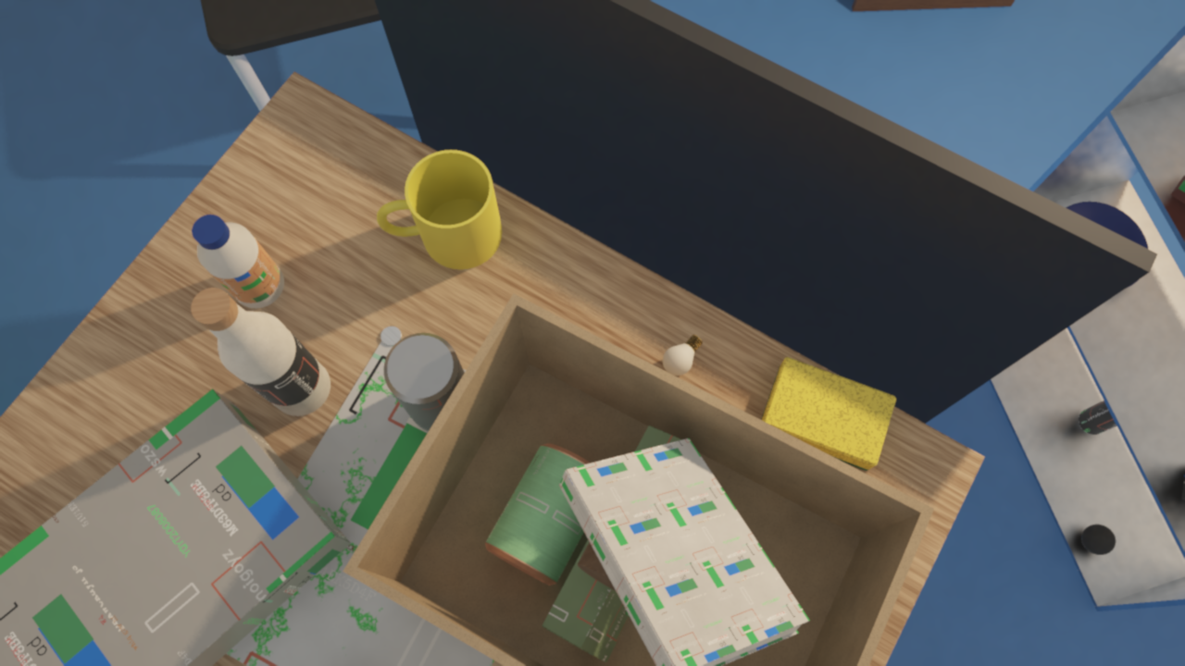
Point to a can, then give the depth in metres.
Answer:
[422,376], 0.795 metres

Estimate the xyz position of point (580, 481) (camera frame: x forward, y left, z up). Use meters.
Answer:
(0.702, 0.010, -0.115)

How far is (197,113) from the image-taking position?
6.700 ft

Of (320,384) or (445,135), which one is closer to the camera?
(320,384)

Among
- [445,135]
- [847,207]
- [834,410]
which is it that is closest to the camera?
[834,410]

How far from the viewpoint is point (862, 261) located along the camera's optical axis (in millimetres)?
1021

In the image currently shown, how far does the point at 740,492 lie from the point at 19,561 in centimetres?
65.6

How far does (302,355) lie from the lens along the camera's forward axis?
2.723 feet

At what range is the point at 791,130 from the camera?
88.8cm

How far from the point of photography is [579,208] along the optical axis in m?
1.329

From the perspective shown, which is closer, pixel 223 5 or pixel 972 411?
pixel 223 5

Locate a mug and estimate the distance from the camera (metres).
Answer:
(447, 202), 0.984 metres

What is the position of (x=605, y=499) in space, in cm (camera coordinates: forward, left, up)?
(69.6, -1.0, -12.8)

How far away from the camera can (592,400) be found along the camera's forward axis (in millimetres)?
911

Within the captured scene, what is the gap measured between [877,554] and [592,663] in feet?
0.895

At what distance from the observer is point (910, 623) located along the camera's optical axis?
1.685 m

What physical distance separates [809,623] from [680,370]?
10.45 inches

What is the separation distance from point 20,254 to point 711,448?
5.662 feet

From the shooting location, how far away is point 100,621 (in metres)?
0.788
